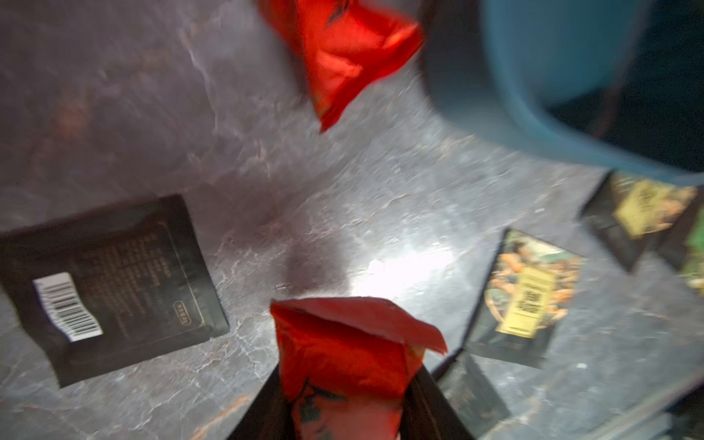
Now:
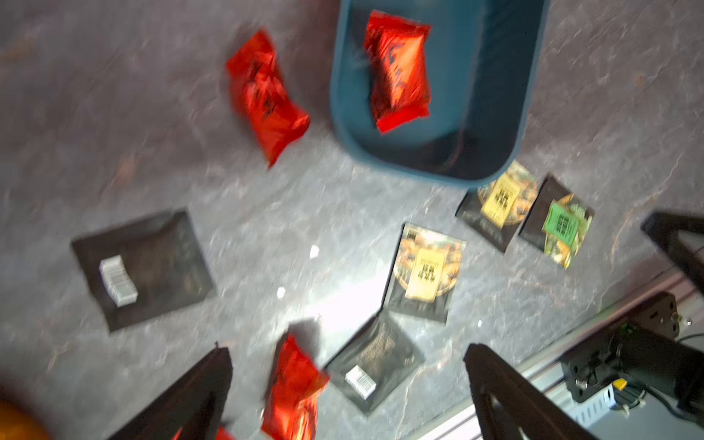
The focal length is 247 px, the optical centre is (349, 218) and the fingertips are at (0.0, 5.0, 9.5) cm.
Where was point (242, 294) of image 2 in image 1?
[266, 330]
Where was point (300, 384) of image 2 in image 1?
out of view
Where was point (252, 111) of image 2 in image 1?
[305, 11]
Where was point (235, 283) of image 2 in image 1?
[255, 312]
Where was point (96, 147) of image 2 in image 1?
[14, 78]
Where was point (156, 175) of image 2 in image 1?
[126, 134]
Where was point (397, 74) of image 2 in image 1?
out of view
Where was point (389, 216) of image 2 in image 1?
[487, 217]
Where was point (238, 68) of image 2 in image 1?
out of view
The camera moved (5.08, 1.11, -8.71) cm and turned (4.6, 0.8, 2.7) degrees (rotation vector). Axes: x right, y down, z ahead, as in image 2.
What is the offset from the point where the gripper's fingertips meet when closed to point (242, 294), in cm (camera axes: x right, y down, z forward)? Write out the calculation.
Match in image 1: (266, 330)
Lens distortion: small
With the camera's turn undone = (266, 330) rotated by (-4.6, -0.8, -2.7) degrees = (265, 360)
Shift in y = 360 − 294 = 66 px
Pixels from centre = 360 − 218 = 142 px
Depth = (focal length × move down − pixels from centre × move ahead) / shift = (247 × 1.11 − 142 × (-8.71)) / 66 = (274.17 − (-1236.82)) / 66 = 1510.99 / 66 = 22.9 cm
Right of the camera ≈ -9.9 cm
Down from the camera ≈ 6.6 cm
Offset = (right, down, depth) − fingertips = (-9.9, 6.6, 22.9) − (0.0, 5.0, 9.5) = (-9.9, 1.6, 13.4) cm
Between the fingers? no
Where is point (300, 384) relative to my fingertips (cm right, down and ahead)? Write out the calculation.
Match in image 1: out of view, so can't triangulate
Depth by eye ≈ 21.2 cm
Right of the camera ≈ -4.2 cm
Down from the camera ≈ 13.3 cm
Offset = (right, down, depth) − fingertips = (-4.2, 13.3, 21.2) − (0.0, 5.0, 9.5) = (-4.2, 8.3, 11.7) cm
Between the fingers? no
